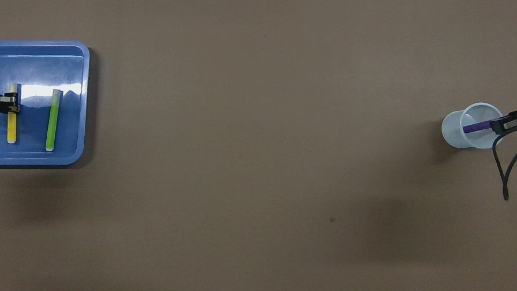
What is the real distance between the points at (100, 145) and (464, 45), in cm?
84.5
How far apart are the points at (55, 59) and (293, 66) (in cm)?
53.4
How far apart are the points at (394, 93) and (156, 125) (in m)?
0.54
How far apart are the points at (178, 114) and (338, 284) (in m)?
0.50
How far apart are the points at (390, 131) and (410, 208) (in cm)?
16.9
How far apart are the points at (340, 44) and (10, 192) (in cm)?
79.2
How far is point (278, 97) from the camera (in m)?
0.89
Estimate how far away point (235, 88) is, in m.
0.89
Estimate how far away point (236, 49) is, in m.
0.90
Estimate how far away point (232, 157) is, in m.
0.86
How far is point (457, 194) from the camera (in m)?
0.86
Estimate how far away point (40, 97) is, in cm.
87.4
